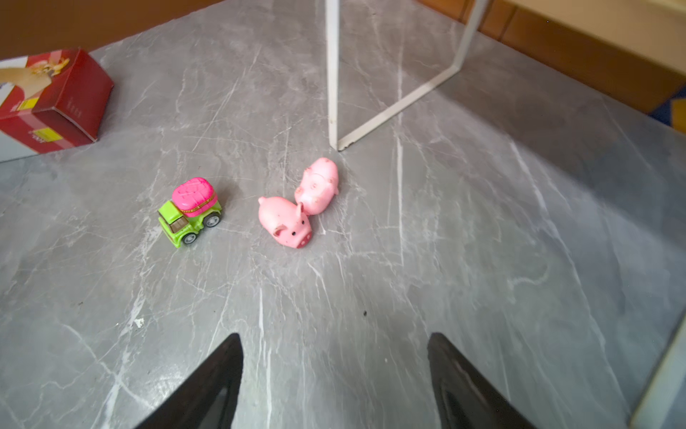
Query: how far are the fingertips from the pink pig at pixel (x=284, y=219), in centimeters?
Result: around 11.0 cm
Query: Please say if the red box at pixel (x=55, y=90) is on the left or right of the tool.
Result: left
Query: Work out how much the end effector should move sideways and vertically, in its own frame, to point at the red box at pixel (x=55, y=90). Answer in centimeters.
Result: left 27.8 cm, up 7.7 cm
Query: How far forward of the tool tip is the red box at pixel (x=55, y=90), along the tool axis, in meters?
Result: around 0.208 m
